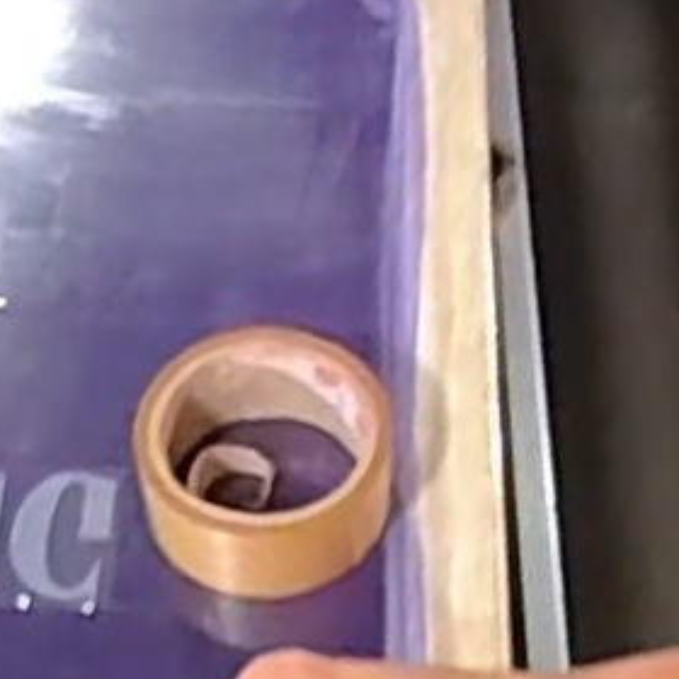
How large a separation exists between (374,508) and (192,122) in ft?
0.747

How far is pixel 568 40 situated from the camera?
1.819 metres

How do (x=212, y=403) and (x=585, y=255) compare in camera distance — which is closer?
(x=212, y=403)

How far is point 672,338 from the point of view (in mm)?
1717

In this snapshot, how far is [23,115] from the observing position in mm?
752

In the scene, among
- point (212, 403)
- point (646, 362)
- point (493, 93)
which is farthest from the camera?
point (646, 362)

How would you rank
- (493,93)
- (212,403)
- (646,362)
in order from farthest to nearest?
(646,362) → (493,93) → (212,403)

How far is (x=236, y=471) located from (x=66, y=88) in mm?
227

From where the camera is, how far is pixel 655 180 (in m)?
1.780

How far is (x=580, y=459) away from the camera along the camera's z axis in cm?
163.0

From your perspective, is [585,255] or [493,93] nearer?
[493,93]

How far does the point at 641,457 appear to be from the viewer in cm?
163.4

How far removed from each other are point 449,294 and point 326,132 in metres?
0.103

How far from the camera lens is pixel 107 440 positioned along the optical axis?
64.9 cm

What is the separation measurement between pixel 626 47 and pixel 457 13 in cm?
111.0

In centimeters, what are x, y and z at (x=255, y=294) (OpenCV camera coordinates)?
(-3.5, -1.9, 68.5)

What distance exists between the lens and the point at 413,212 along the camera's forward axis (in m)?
0.722

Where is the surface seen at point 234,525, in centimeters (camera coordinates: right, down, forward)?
(-3.7, 6.5, 57.4)

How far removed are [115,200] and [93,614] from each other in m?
0.198

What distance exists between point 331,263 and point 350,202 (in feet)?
0.119

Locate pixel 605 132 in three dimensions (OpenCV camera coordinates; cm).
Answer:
(29.2, -22.8, 178.6)

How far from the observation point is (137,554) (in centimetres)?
62.6
